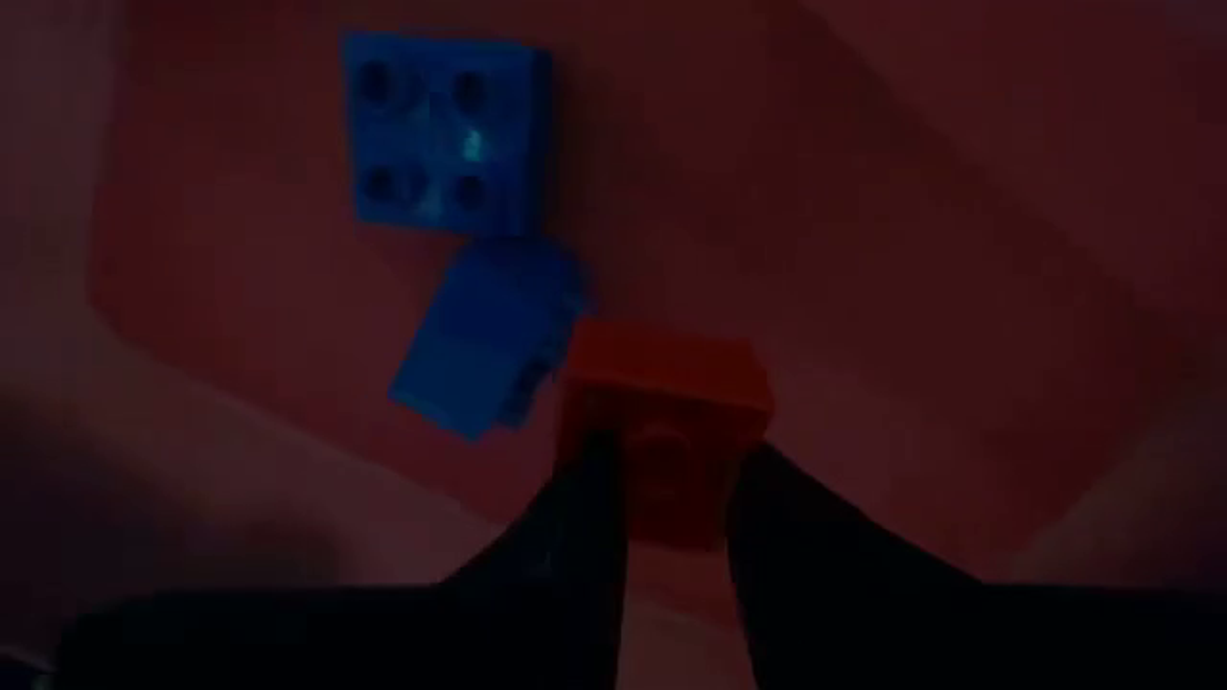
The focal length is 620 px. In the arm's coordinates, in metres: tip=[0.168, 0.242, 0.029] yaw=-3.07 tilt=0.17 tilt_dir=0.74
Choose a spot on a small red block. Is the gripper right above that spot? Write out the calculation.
Small red block: pixel (662, 405)
Going straight down, the gripper lands at: (679, 453)
Offset right in the picture ≈ -0.003 m
Offset up in the picture ≈ 0.015 m
Picture right, in the arm's axes = (cos(yaw), sin(yaw)) = (cos(-3.07), sin(-3.07)) = (-0.997, -0.072)
Picture up, in the arm's axes = (-sin(yaw), cos(yaw)) = (0.072, -0.997)
Move = offset right × picture right + offset up × picture up = -0.003 × (-0.997, -0.072) + 0.015 × (0.072, -0.997) = (0.004, -0.015) m
Goal = tip + move = (0.168, 0.242) + (0.004, -0.015) = (0.172, 0.227) m
Length of the move = √(0.004² + (-0.015)²) = 0.016 m
Lined up (within 0.02 m)? 0.016 < 0.02, so yes
